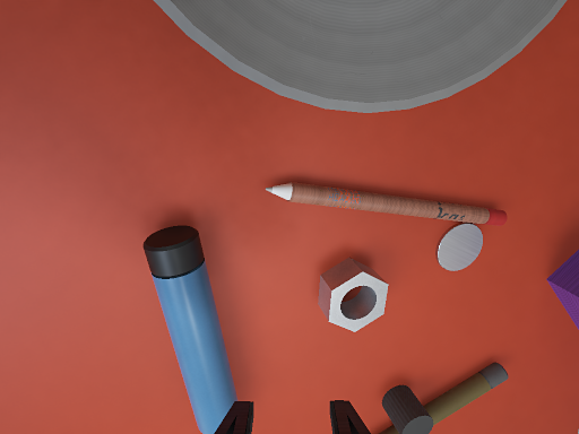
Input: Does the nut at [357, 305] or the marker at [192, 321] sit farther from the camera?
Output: The nut
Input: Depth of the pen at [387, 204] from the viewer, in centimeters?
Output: Approximately 14.9 cm
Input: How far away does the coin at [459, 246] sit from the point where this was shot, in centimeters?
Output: Approximately 17.5 cm
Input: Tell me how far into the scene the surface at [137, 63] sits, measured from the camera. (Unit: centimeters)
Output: Approximately 11.5 cm
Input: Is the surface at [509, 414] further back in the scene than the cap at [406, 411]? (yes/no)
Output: Yes
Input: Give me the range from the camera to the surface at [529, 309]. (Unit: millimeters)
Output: Approximately 208 mm
